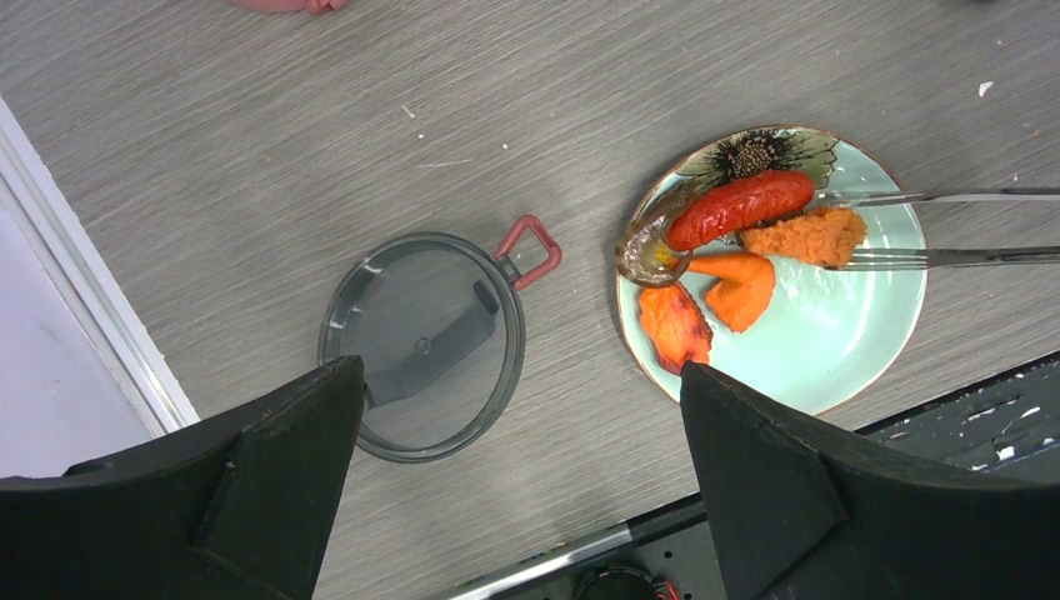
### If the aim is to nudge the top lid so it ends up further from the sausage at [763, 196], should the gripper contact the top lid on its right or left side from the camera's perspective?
Right

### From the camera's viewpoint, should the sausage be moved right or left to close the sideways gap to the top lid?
Left

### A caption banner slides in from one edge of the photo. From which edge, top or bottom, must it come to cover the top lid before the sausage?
Bottom

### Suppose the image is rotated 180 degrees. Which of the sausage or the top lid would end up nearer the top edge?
The top lid

